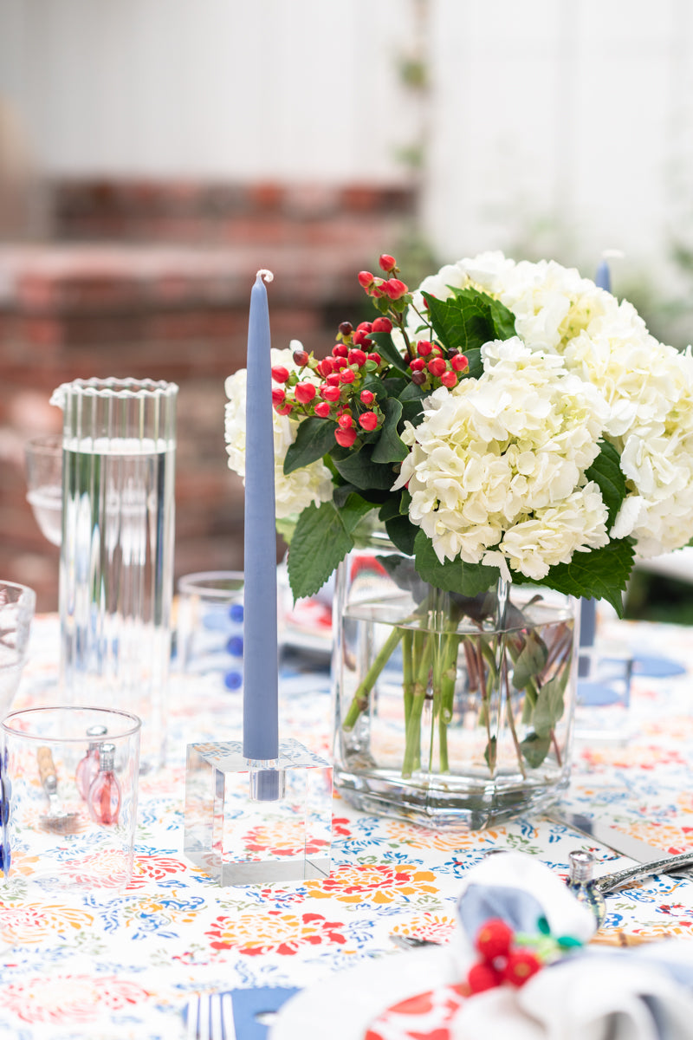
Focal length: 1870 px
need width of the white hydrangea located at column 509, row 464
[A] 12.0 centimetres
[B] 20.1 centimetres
[A] 12.0 centimetres
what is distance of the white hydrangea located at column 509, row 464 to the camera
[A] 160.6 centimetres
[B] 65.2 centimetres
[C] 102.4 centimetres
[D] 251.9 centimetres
[C] 102.4 centimetres
